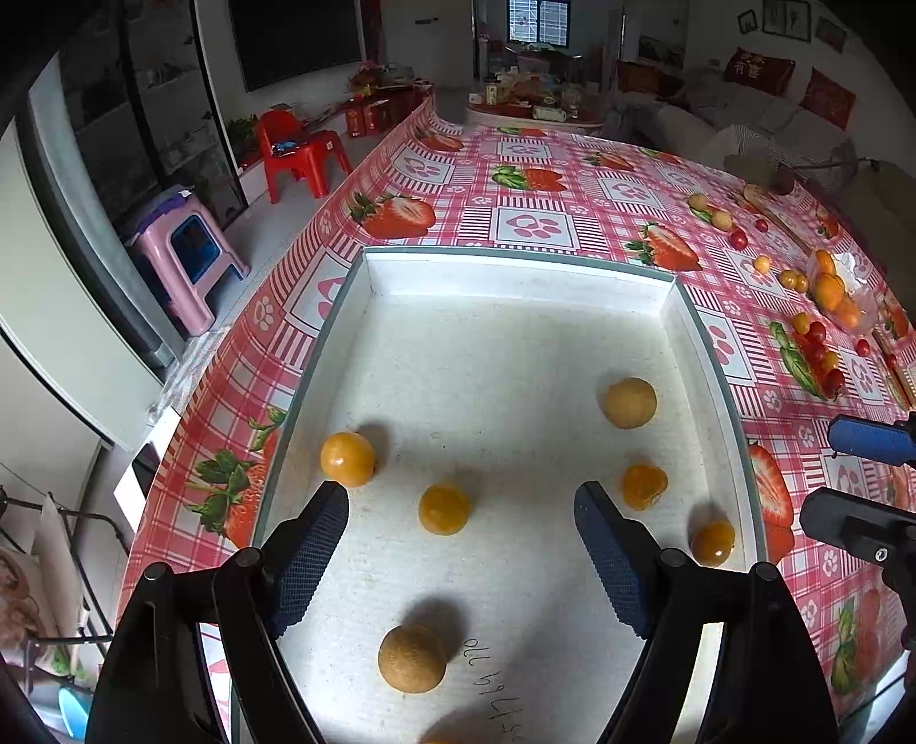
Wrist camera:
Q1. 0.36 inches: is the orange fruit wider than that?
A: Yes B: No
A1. A: Yes

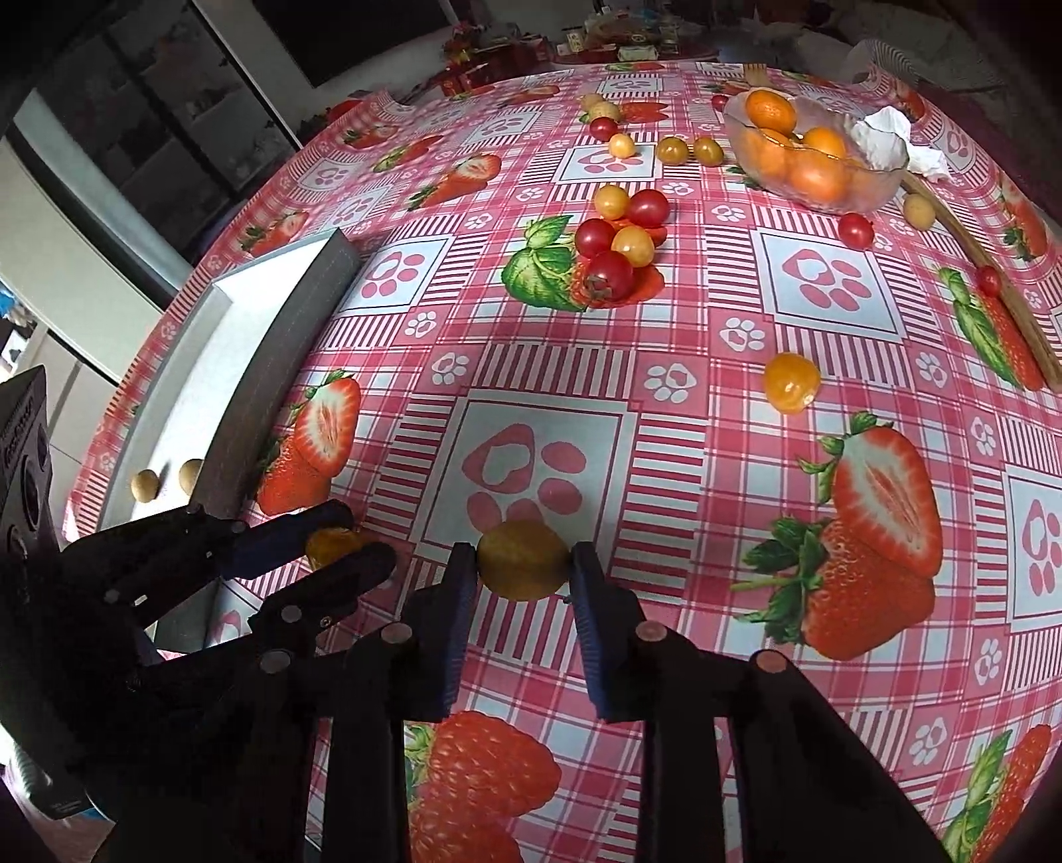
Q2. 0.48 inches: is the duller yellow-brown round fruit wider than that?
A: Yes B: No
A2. A: Yes

